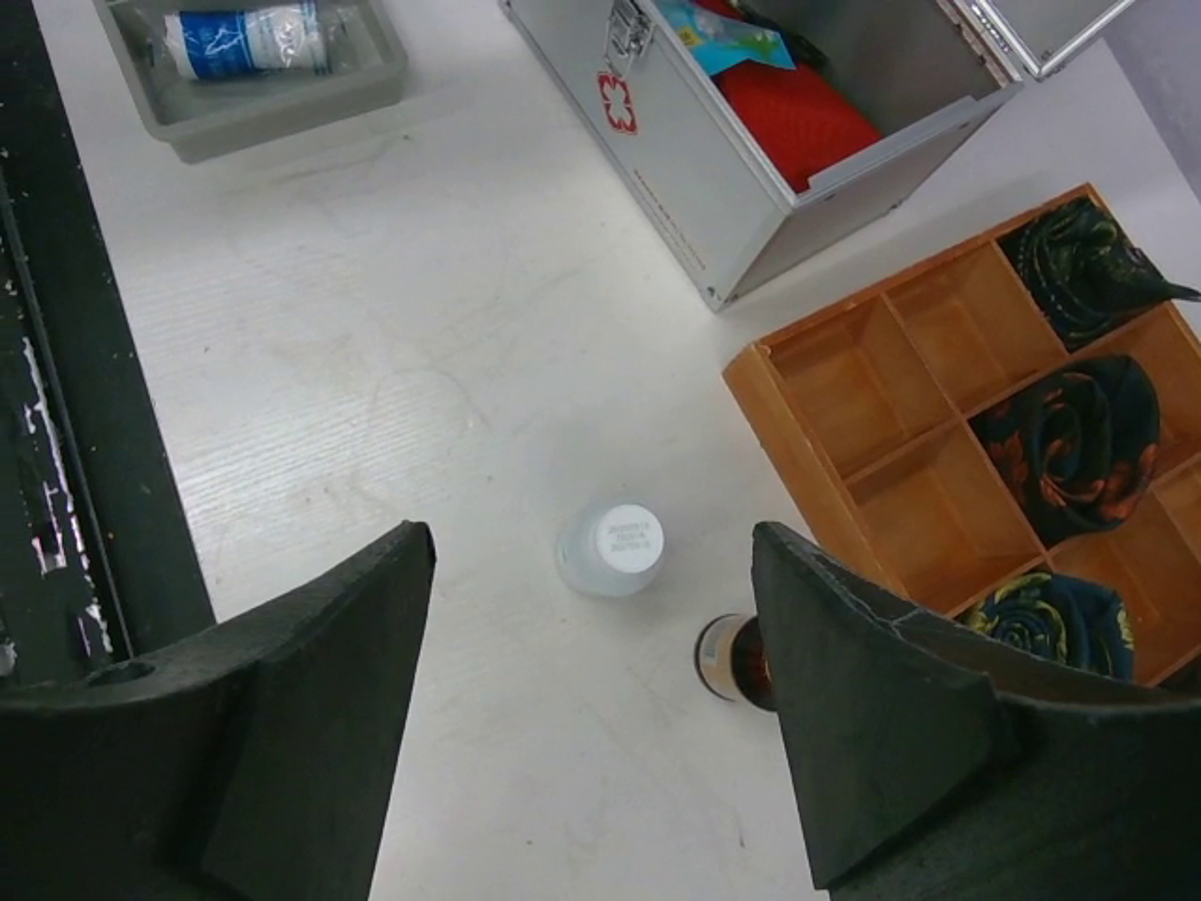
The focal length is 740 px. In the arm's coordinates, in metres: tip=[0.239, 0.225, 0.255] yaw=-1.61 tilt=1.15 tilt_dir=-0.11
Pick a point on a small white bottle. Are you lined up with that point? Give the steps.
Small white bottle: pixel (610, 549)
Where the gripper would land if lowered straight down: (516, 603)
Gap right in the picture ≈ 0.032 m
Gap up in the picture ≈ 0.016 m
Picture right, in the arm's axes = (cos(yaw), sin(yaw)) = (cos(-1.61), sin(-1.61)) = (-0.039, -0.999)
Picture up, in the arm's axes = (-sin(yaw), cos(yaw)) = (0.999, -0.039)
Move = gap right × picture right + gap up × picture up = 0.032 × (-0.039, -0.999) + 0.016 × (0.999, -0.039) = (0.015, -0.033) m
Goal = tip + move = (0.239, 0.225) + (0.015, -0.033) = (0.254, 0.192) m
Length of the move = √(0.015² + (-0.033)²) = 0.036 m
Lined up (within 0.02 m)? 0.036 ≥ 0.02, so no
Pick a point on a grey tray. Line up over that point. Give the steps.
Grey tray: pixel (207, 121)
Where the gripper would land if lowered straight down: (516, 603)
Gap right in the picture ≈ -0.172 m
Gap up in the picture ≈ 0.245 m
Picture right, in the arm's axes = (cos(yaw), sin(yaw)) = (cos(-1.61), sin(-1.61)) = (-0.039, -0.999)
Picture up, in the arm's axes = (-sin(yaw), cos(yaw)) = (0.999, -0.039)
Move = gap right × picture right + gap up × picture up = -0.172 × (-0.039, -0.999) + 0.245 × (0.999, -0.039) = (0.251, 0.162) m
Goal = tip + move = (0.239, 0.225) + (0.251, 0.162) = (0.490, 0.387) m
Length of the move = √(0.251² + 0.162²) = 0.299 m
Lined up to begin with (within 0.02 m)? 0.299 ≥ 0.02, so no
